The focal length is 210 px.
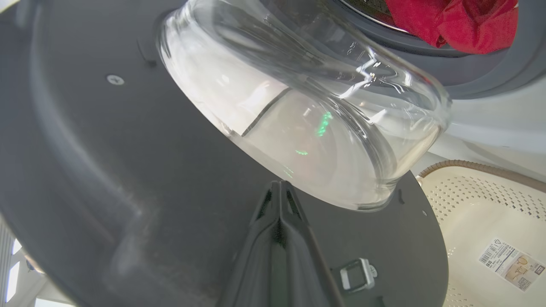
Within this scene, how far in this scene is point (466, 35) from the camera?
21.9 centimetres

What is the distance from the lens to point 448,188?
0.416 metres

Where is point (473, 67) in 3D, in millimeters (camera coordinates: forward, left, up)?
(217, -220, 93)

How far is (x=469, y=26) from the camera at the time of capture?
0.213 m

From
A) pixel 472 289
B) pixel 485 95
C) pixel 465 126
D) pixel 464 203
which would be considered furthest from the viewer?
pixel 464 203

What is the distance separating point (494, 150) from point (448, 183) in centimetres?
17.2

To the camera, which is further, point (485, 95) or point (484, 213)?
point (484, 213)

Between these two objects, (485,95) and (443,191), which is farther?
(443,191)

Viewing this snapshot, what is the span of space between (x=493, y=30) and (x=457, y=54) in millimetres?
50

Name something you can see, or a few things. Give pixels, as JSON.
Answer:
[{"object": "door", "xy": [107, 149]}]

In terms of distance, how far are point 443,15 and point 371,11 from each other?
4.35 inches

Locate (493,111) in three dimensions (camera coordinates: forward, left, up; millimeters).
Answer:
(215, -241, 44)

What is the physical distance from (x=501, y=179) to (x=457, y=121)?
13.4 cm

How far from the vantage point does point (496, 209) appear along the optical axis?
1.247 ft

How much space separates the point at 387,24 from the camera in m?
0.316

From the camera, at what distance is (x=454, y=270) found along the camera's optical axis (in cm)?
39.6

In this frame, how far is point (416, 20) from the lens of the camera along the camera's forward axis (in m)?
0.281

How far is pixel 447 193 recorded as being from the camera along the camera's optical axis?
42.1 centimetres
